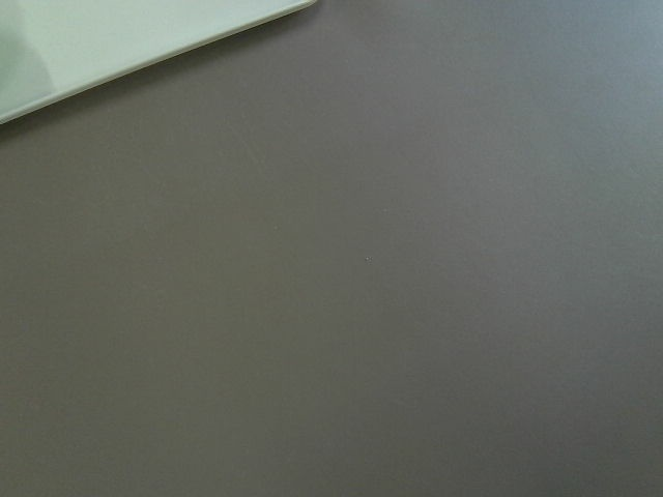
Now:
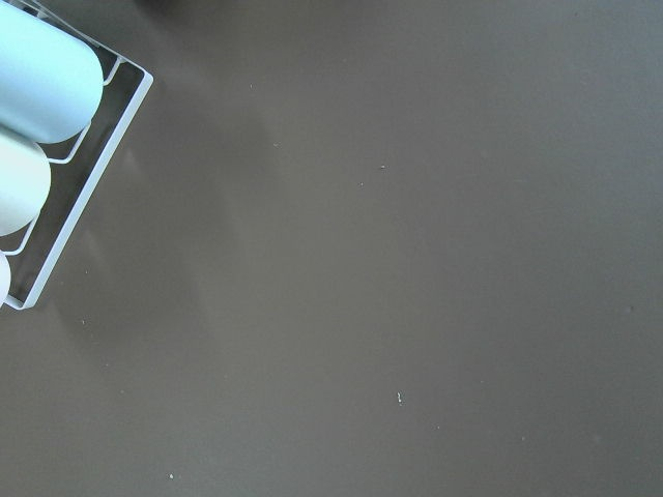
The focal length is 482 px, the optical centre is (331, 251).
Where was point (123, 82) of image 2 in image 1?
out of view
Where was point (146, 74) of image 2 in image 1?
out of view
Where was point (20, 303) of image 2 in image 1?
out of view
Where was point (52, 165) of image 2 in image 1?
out of view
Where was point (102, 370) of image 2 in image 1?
out of view
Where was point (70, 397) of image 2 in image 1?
out of view
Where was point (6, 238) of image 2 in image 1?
out of view
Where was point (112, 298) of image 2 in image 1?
out of view
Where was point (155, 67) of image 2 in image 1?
out of view
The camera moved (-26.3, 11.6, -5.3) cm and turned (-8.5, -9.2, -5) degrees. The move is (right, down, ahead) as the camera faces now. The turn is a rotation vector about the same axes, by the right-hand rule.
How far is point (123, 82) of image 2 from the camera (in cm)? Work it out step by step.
Match in image 1: out of view, so can't triangulate
Depth ≈ 39.7 cm
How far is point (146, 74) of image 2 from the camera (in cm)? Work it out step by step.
Match in image 1: out of view, so can't triangulate
Depth ≈ 39.5 cm
